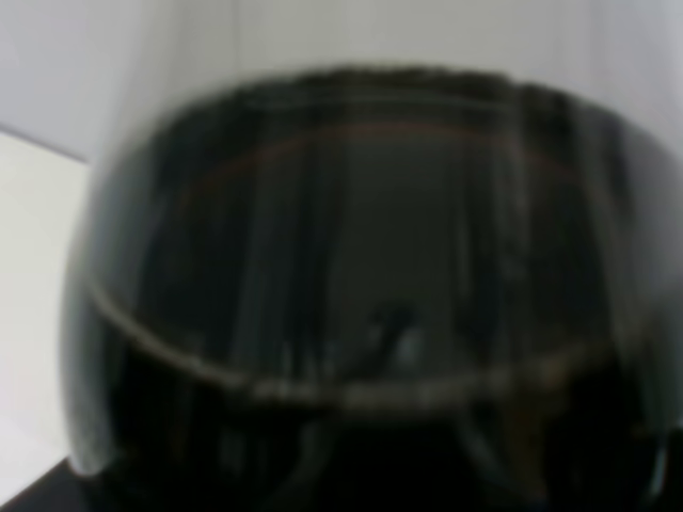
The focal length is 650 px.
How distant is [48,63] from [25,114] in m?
0.077

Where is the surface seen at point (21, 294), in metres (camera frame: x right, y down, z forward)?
(-0.238, 0.028, 0.486)

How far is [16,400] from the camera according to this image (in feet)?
1.311

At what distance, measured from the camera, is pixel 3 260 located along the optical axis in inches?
20.49

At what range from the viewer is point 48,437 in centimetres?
37.9

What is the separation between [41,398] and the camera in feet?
1.322

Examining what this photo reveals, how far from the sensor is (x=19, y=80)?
1.891 feet

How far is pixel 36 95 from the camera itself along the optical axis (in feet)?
1.890

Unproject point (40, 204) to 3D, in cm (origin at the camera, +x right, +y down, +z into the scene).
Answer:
(-27.2, -4.7, 58.8)

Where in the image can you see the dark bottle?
(364, 321)

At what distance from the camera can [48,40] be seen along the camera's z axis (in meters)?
0.529

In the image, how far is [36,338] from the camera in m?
0.448
